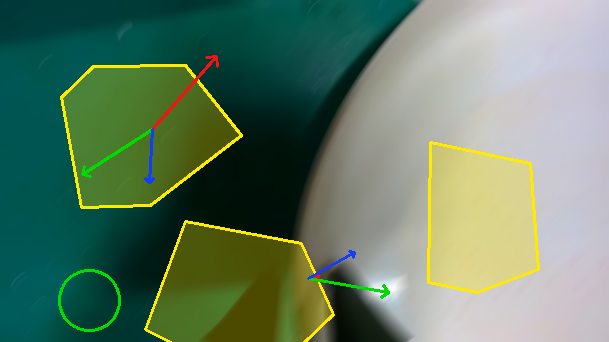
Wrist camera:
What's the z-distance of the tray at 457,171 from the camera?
98 mm
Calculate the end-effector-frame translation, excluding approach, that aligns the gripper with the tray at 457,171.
Right 49 mm, up 29 mm
